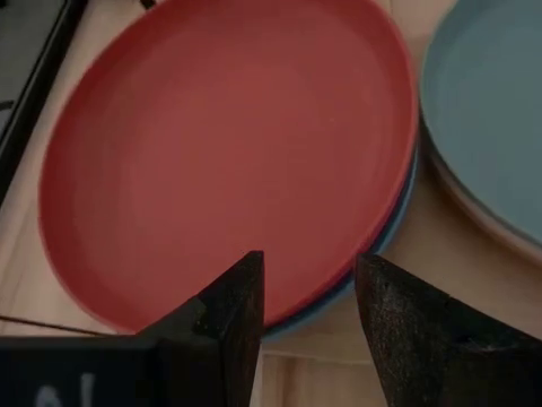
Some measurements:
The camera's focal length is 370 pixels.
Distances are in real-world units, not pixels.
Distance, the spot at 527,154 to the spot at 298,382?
6.2 in.
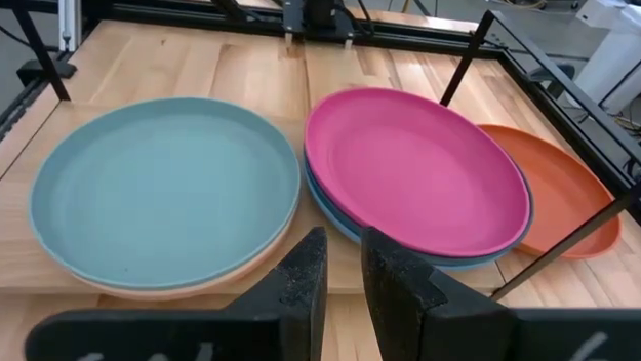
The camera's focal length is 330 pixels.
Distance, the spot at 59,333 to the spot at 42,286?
9.5 in.
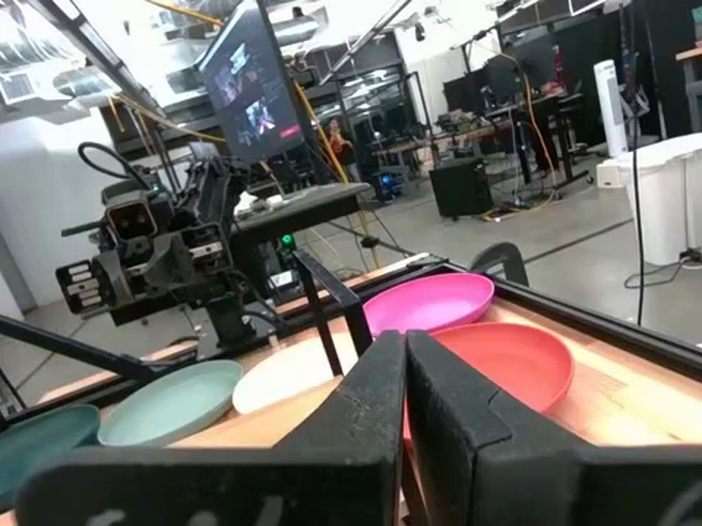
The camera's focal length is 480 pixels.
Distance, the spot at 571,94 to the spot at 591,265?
88.6 in.
